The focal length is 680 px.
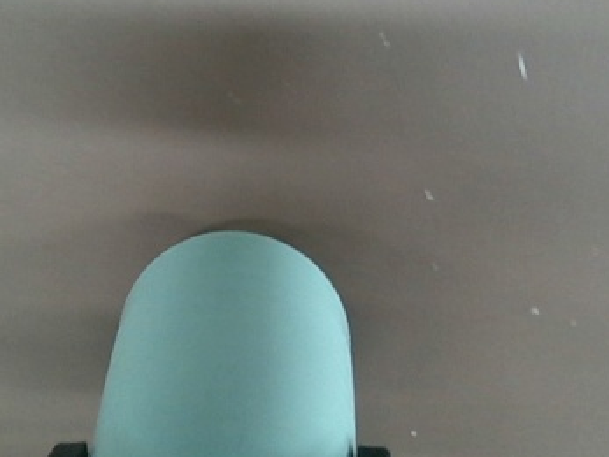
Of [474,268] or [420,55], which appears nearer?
[420,55]

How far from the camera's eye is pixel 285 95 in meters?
0.198

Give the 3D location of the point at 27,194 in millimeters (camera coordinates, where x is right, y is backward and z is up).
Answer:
(-85, -203, 10)

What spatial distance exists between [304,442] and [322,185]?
0.090 metres

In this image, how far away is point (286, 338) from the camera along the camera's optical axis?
0.166 metres

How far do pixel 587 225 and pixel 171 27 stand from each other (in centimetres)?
14.2

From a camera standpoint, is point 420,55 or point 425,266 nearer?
point 420,55

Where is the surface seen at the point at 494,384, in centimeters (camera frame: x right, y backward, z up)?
(6.6, -23.9, -5.4)

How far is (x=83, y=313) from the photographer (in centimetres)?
21.9

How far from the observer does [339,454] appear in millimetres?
146

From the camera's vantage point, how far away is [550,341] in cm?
23.4

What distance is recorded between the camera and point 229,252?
194mm

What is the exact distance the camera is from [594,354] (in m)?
0.237

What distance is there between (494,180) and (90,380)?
0.486 feet

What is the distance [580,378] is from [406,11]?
0.141m

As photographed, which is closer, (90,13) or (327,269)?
(90,13)

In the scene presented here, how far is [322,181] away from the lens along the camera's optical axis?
0.208 metres

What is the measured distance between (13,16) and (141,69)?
0.038 metres

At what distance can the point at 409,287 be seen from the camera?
0.223 metres

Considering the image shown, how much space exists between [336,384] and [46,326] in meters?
0.107

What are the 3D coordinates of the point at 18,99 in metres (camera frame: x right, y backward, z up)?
(-0.083, -0.193, 0.037)
